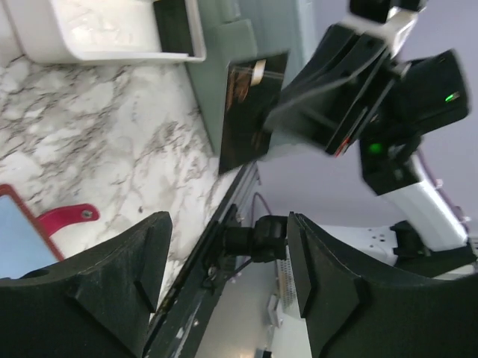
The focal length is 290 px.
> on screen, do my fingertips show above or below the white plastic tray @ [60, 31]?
The fingertips appear below the white plastic tray @ [60, 31] in the frame.
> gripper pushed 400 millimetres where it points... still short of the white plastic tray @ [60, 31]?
No.
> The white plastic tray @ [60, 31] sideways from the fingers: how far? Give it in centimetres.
13.2 centimetres to the left, roughly.
